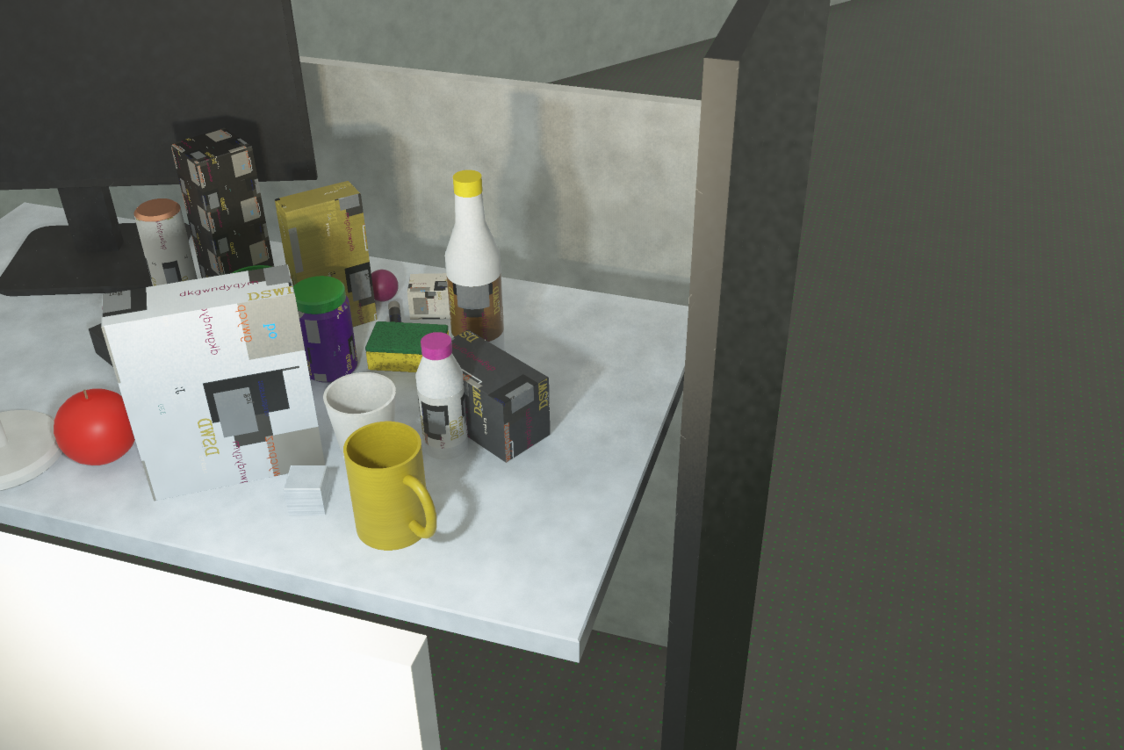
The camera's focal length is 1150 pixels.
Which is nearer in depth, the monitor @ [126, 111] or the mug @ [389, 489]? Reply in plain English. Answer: The monitor @ [126, 111] and the mug @ [389, 489] differ in depth, and the closer of them is the mug.
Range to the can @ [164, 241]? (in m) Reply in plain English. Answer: Seen from the camera, the can @ [164, 241] lies at a depth of 1.35 m.
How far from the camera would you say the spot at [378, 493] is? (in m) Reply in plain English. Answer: Seen from the camera, the spot at [378, 493] lies at a depth of 1.03 m.
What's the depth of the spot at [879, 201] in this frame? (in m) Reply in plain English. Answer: The spot at [879, 201] is at a depth of 3.42 m.
